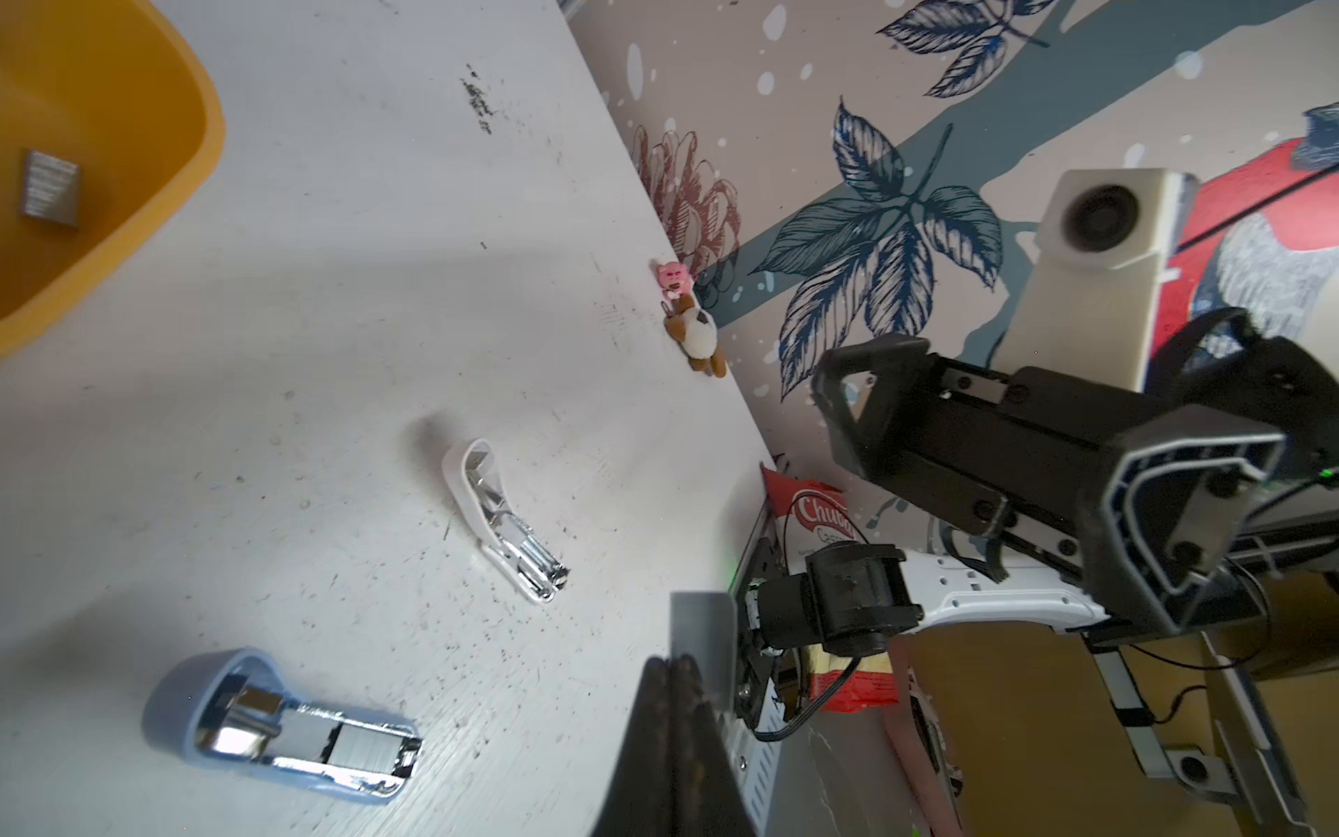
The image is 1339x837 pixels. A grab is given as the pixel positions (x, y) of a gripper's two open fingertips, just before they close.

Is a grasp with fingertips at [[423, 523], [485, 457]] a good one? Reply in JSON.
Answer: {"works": true}

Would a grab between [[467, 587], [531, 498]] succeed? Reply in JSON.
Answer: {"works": true}

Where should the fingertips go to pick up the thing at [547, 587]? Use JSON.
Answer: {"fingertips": [[477, 566], [515, 504]]}

